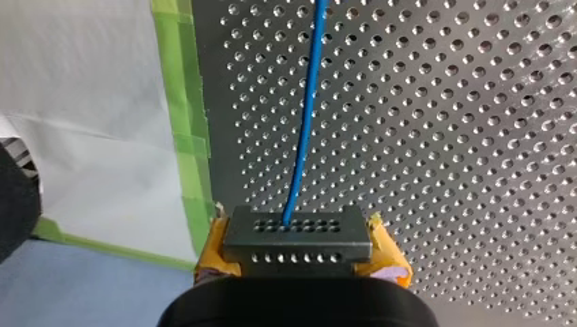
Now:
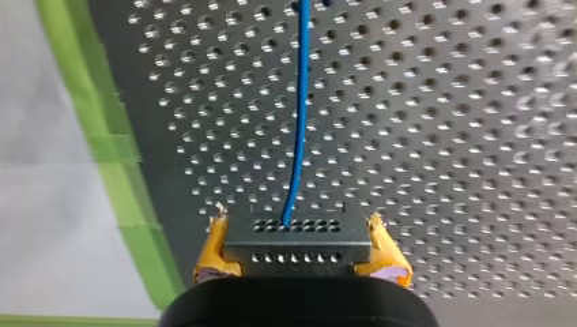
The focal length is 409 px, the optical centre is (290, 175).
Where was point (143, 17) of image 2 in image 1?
[236, 67]
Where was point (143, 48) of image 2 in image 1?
[230, 86]
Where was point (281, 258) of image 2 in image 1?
moved
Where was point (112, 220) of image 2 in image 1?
[178, 190]
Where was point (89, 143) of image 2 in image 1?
[174, 138]
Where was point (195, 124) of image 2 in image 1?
[256, 143]
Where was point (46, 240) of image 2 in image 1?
[123, 193]
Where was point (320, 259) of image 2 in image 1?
moved
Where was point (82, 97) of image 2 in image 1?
[177, 107]
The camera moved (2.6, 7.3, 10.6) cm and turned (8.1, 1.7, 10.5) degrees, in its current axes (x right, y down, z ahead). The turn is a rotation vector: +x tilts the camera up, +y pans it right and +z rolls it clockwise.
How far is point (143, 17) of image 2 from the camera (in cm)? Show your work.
Match in image 1: (236, 67)
Lens distortion: small
With the camera's turn undone = (236, 67) rotated by (-8.1, -1.7, -10.5) degrees = (212, 139)
Shift in y = 139 - 17 = 122 px
Pixels from centre = 139 - 175 = -36 px
Depth = (focal length × move down - pixels from centre × move ahead) / shift = (409 × 7.3 - (-36) × 10.6) / 122 = (2985.7 - (-381.6)) / 122 = 3367.3 / 122 = 27.6 cm
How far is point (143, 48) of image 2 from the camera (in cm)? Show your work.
Match in image 1: (230, 86)
Lens distortion: small
With the camera's turn undone = (230, 86) rotated by (-8.1, -1.7, -10.5) degrees = (209, 158)
Shift in y = 158 - 48 = 110 px
Pixels from centre = 158 - 175 = -17 px
Depth = (focal length × move down - pixels from centre × move ahead) / shift = (409 × 7.3 - (-17) × 10.6) / 110 = (2985.7 - (-180.2)) / 110 = 3165.9 / 110 = 28.8 cm
